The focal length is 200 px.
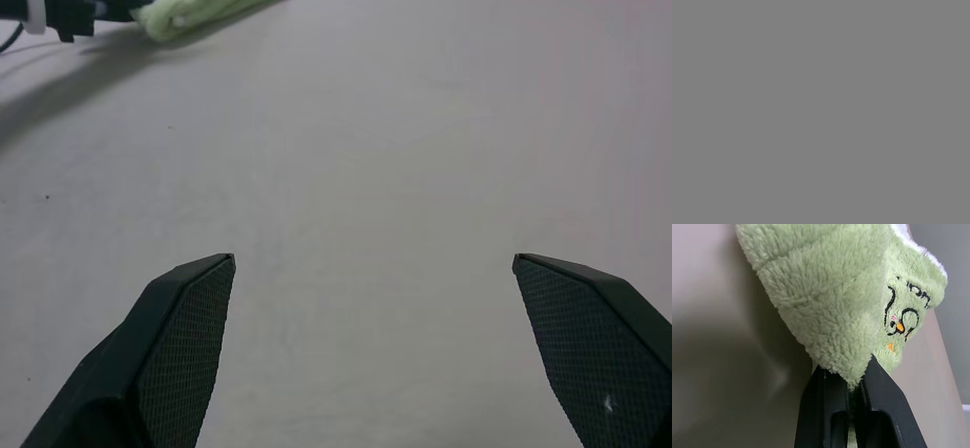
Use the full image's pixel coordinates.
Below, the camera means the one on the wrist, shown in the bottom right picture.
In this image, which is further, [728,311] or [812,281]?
[728,311]

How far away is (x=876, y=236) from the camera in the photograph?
63mm

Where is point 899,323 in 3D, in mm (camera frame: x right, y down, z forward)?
(48, -8, 123)

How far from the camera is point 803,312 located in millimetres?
61

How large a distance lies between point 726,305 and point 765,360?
29mm

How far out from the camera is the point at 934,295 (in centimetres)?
13.6

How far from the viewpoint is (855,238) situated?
0.060 meters

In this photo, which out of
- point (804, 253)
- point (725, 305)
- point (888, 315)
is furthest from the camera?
point (888, 315)

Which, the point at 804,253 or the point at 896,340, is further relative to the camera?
the point at 896,340

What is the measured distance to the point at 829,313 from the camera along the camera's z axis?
0.060 meters

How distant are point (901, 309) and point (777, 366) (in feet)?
0.269

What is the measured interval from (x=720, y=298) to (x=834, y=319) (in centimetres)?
5.4

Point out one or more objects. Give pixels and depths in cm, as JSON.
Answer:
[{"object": "towel", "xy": [823, 288], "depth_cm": 5.8}]

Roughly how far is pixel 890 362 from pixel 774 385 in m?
0.068

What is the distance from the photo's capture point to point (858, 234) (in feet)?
0.197

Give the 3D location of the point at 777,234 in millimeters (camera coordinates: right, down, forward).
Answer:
(-12, -28, 56)

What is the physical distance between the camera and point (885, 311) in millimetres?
120

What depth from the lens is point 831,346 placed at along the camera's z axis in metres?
0.065
